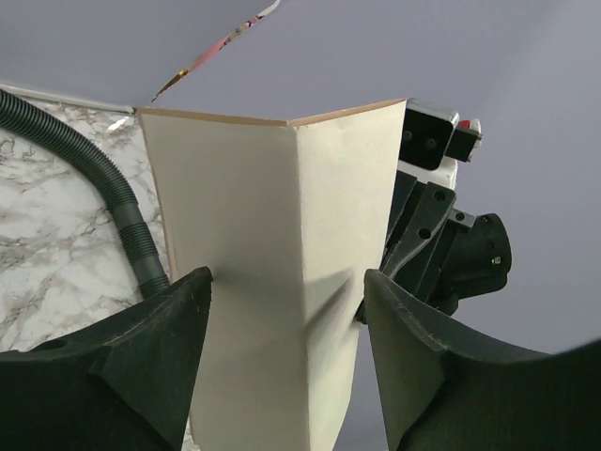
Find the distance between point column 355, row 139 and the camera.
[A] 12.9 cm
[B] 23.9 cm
[A]
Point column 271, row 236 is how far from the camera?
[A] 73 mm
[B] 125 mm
[B]
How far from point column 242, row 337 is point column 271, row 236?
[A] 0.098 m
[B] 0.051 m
[B]
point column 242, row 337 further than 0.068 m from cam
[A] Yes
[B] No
[A]
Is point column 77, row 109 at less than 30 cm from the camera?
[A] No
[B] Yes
[A]
